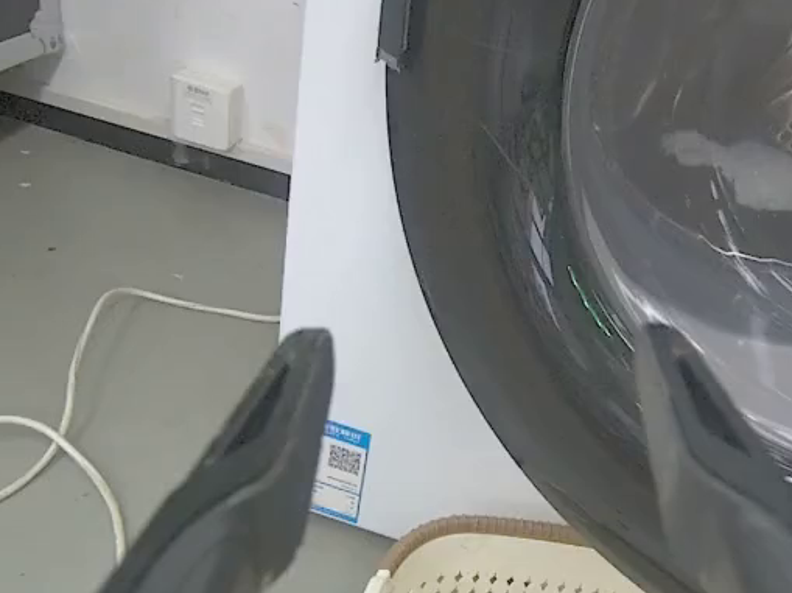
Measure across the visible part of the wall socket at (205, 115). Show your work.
Actual span ~ 11.1 cm
Edge pixels: (203, 147), (208, 71)
Span in pixels = sqrt((208 - 203)**2 + (147 - 71)**2) = 76 px
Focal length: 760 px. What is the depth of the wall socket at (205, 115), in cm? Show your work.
Distance from the camera = focal length * actual span / span in pixels = 760 * 11.1 / 76 = 111.0 cm
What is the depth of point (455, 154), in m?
0.42
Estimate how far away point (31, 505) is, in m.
0.64
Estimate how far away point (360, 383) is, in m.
0.56
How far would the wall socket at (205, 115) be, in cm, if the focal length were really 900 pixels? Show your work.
Distance from the camera = focal length * actual span / span in pixels = 900 * 11.1 / 76 = 131.4 cm
